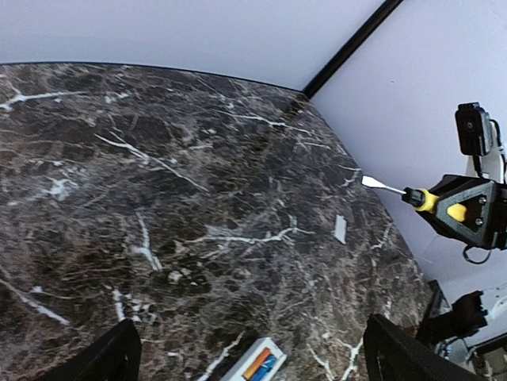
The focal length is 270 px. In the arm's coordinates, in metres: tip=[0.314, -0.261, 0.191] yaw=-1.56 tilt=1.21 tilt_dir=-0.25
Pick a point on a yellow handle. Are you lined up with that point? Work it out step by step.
Yellow handle: pixel (456, 210)
Where the gripper would land, going straight down: (145, 358)
Gap right in the image ≈ 0.199 m
Gap up in the image ≈ 0.099 m
Image right, in the arm's axes = (cos(yaw), sin(yaw)) = (cos(-1.56), sin(-1.56)) = (0.011, -1.000)
Image up, in the arm's axes = (-sin(yaw), cos(yaw)) = (1.000, 0.011)
Move = gap right * image right + gap up * image up = 0.199 * (0.011, -1.000) + 0.099 * (1.000, 0.011) = (0.101, -0.198) m
Goal = tip + move = (0.314, -0.261) + (0.101, -0.198) = (0.415, -0.459) m
Distance to move = sqrt(0.101^2 + (-0.198)^2) = 0.222 m
Lined up (within 0.02 m)? 0.222 >= 0.02, so no
